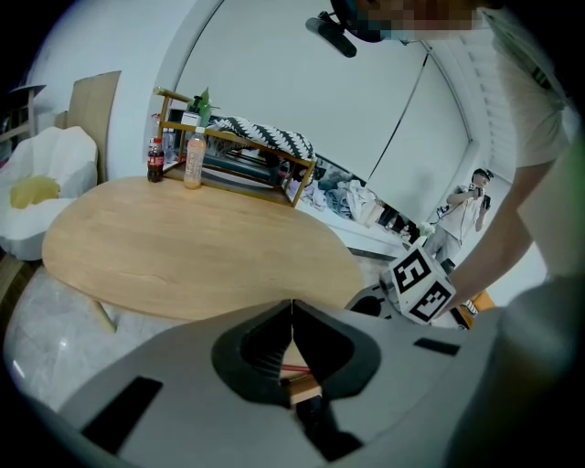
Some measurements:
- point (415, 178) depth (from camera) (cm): 130
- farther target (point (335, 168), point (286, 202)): point (335, 168)
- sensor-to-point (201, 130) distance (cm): 35
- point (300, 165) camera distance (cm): 74
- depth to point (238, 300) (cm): 22
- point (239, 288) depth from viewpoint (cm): 24
